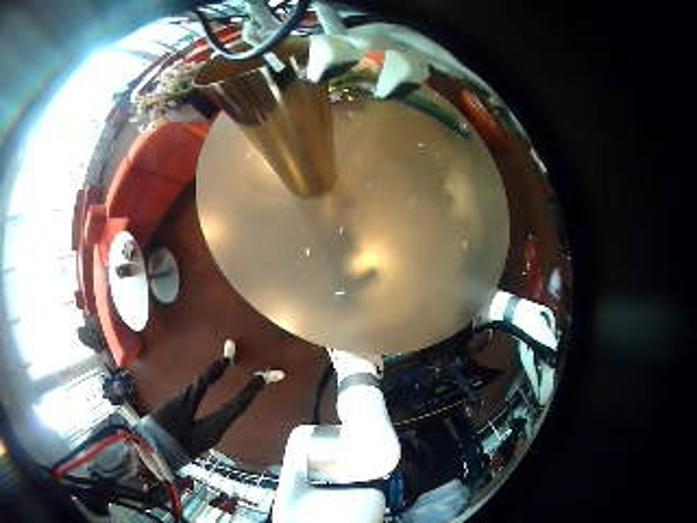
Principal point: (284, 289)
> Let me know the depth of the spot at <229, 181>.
34.7 centimeters
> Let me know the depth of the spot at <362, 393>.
24.6 centimeters
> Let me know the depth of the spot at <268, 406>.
147.5 centimeters
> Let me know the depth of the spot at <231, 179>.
34.4 centimeters
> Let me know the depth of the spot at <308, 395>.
134.1 centimeters
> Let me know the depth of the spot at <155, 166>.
79.8 centimeters
